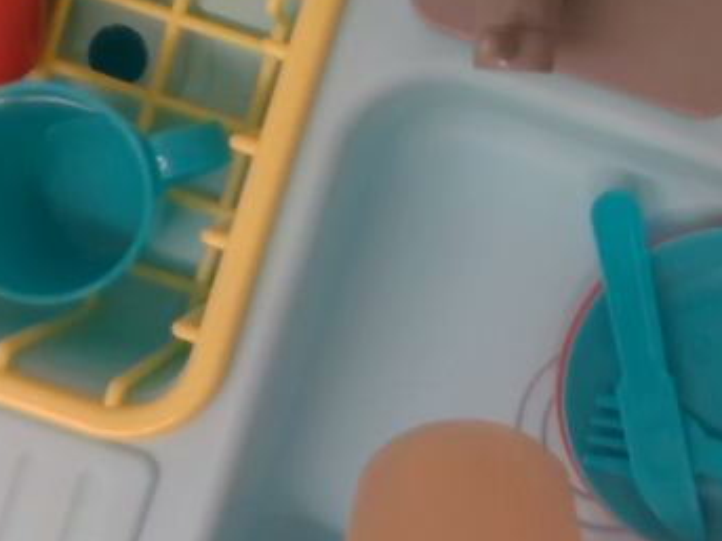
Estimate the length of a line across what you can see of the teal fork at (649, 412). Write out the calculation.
Real span ≈ 10.2 cm
Edge pixels: (606, 195), (674, 533)
Span in pixels = √((674 - 606)² + (533 - 195)²) = 345 px
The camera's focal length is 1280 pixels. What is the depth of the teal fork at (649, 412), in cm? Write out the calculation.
Depth = focal length × real span / span in pixels = 1280 × 10.2 / 345 = 37.8 cm
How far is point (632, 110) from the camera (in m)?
0.320
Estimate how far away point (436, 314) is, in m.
0.391
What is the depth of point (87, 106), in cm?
35.0
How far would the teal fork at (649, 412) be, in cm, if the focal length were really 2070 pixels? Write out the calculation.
Depth = focal length × real span / span in pixels = 2070 × 10.2 / 345 = 61.2 cm
